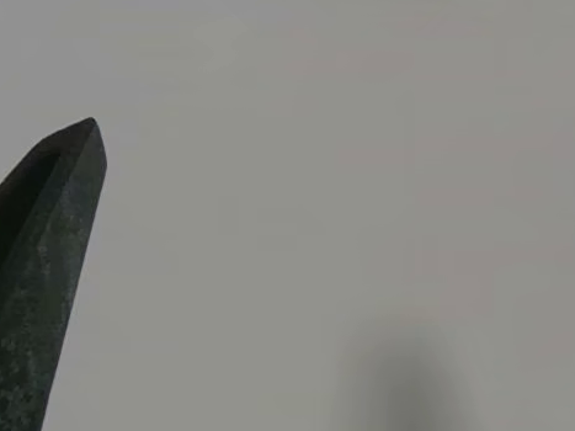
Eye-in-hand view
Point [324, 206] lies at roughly 23.6 centimeters from the camera.
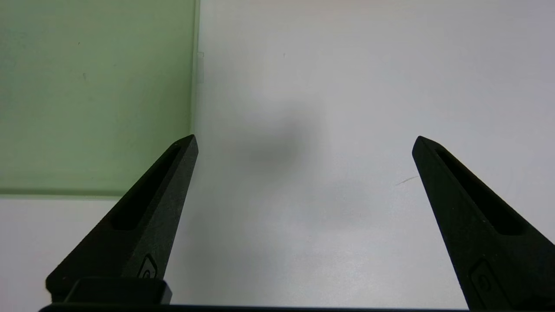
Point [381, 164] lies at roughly 26.4 centimeters from the camera.
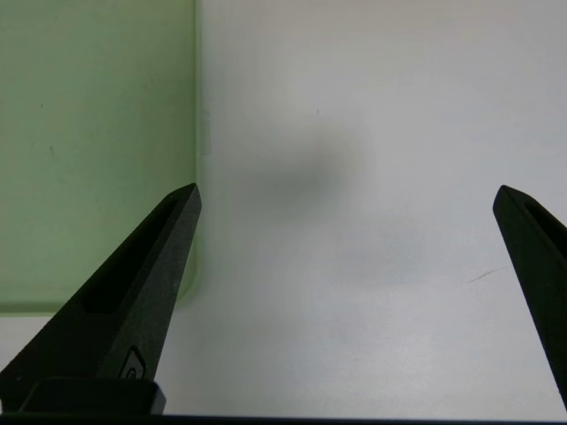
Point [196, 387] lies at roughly 27.3 centimeters from the camera.
